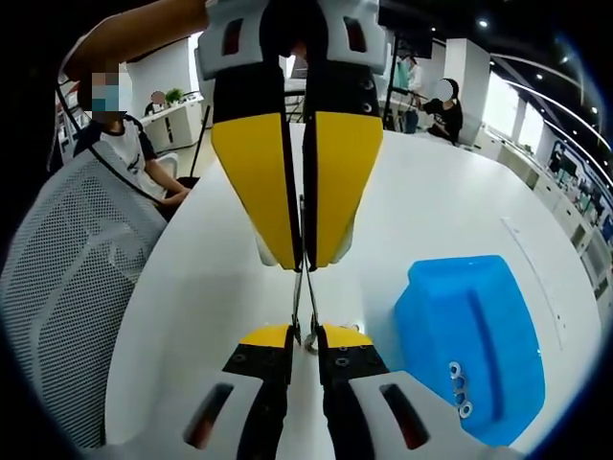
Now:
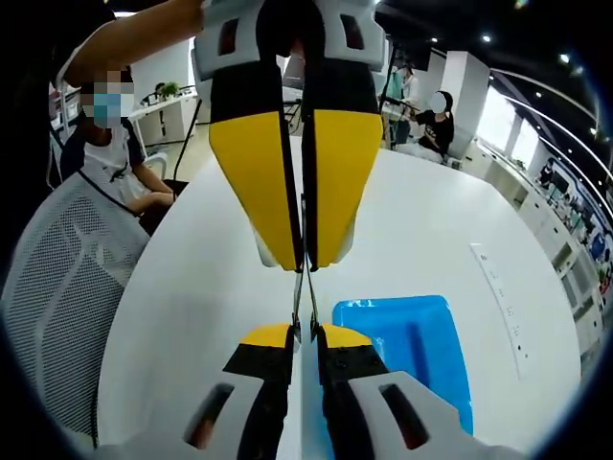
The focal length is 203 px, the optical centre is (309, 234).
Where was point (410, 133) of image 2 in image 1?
[418, 124]
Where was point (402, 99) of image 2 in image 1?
[409, 87]
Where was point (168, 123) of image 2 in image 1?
[174, 129]
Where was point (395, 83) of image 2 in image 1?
[400, 73]
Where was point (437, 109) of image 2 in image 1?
[444, 97]
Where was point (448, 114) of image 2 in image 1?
[455, 101]
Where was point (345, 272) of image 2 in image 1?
[394, 242]
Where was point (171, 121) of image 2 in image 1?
[178, 127]
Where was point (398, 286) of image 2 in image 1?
[448, 254]
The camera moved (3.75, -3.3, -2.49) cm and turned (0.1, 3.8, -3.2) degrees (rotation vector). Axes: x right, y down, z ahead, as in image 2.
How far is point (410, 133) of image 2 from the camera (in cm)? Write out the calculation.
In image 1: (418, 124)
Lens distortion: too large to triangulate
Depth ~ 213.8 cm
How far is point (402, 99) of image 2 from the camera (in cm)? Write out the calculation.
In image 1: (409, 87)
Lens distortion: too large to triangulate
Depth ~ 132.0 cm
